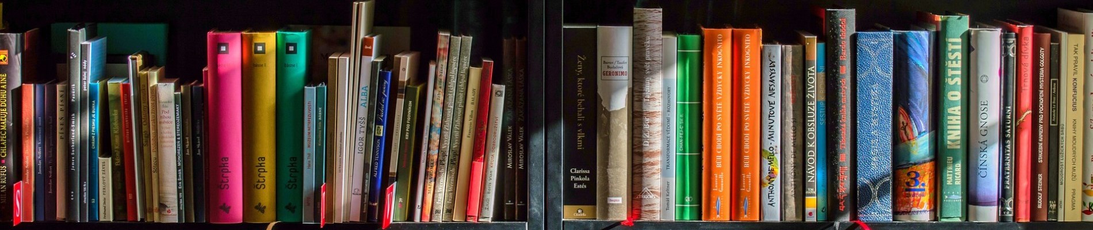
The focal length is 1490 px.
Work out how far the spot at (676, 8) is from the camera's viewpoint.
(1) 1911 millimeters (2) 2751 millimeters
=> 1
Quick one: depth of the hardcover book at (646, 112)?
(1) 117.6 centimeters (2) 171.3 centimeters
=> 2
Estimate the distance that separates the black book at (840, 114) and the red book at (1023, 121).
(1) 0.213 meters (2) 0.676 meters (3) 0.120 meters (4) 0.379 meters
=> 1
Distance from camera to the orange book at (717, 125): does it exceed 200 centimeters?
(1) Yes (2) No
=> 2
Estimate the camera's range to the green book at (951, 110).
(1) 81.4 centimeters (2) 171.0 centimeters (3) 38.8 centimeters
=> 2
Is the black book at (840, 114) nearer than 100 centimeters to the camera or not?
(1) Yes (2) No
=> 2
